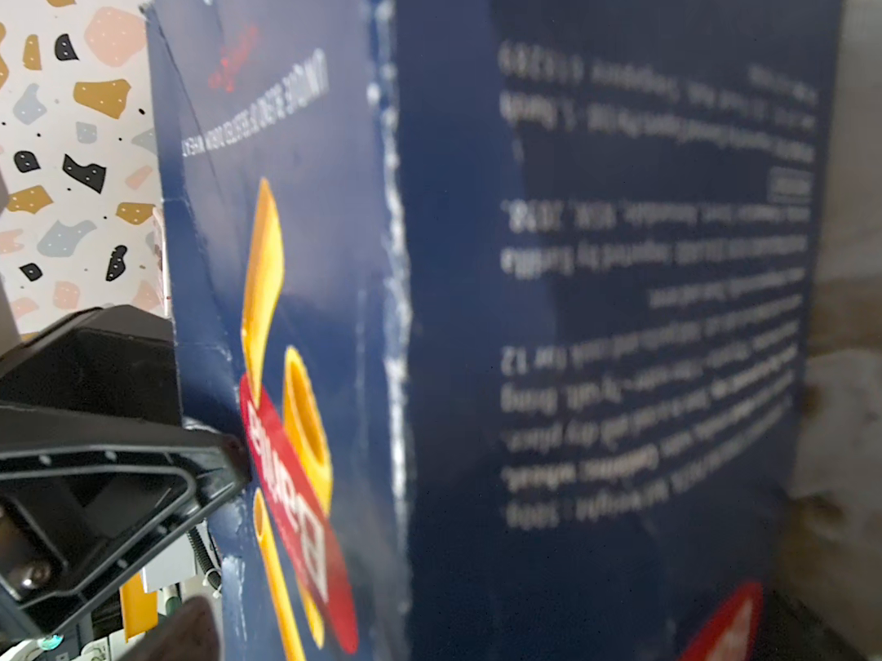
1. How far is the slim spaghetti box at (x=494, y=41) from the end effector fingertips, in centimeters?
8.7 cm
